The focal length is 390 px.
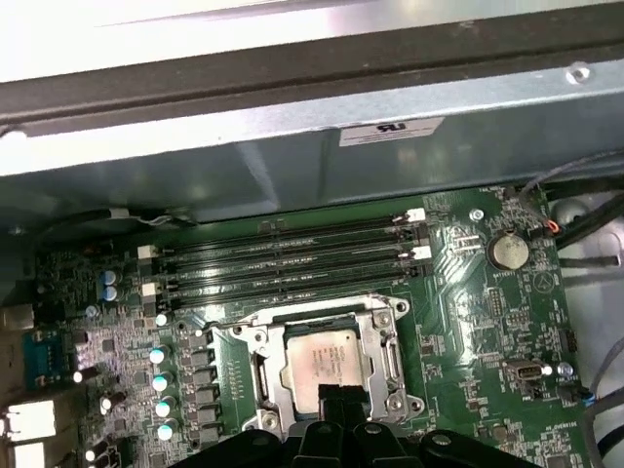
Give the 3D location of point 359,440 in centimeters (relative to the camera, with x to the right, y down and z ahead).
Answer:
(1.3, 5.4, 10.4)

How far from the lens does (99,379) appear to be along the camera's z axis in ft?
0.714

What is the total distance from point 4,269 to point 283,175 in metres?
0.133

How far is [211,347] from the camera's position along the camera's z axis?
0.219m

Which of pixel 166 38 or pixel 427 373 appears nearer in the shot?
pixel 427 373

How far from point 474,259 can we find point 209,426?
17.7 centimetres

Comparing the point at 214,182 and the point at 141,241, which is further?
the point at 141,241

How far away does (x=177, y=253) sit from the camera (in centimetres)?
22.1

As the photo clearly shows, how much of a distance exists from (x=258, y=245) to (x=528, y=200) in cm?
16.1

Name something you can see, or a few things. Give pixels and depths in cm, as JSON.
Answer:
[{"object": "cpu cover", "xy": [385, 331], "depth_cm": 21.5}, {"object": "case wall", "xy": [292, 146], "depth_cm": 11.6}, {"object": "coin battery", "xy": [508, 251], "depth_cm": 21.8}]

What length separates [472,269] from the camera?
22.3 centimetres

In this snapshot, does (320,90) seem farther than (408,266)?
No

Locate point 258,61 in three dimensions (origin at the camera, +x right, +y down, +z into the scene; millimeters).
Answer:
(-11, -35, 76)

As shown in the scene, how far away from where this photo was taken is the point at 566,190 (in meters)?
0.241

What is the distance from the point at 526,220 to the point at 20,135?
0.238 metres

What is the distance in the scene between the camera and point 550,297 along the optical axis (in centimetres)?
22.2

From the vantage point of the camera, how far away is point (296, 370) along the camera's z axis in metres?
0.211

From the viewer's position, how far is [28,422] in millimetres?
187
